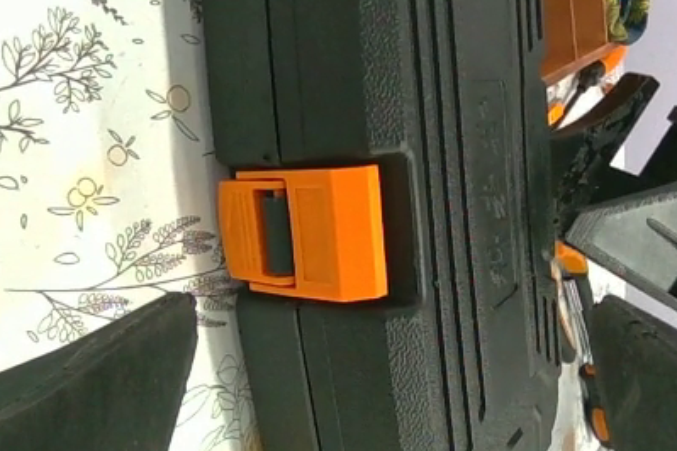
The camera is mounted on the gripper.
* **estimated width of the orange latch @ (302,231):** 0.04 m.
* **the orange latch @ (302,231) range from camera:** 0.19 m.
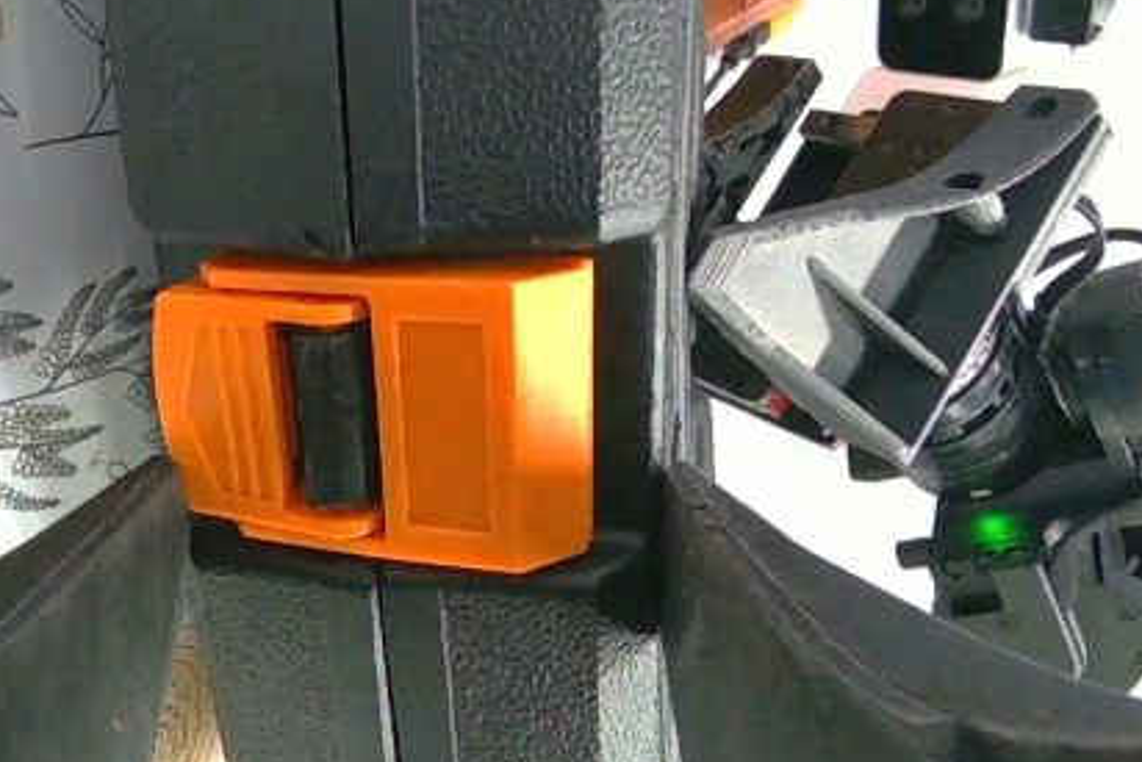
* **the orange latch @ (478,344) range from camera:** 0.12 m.
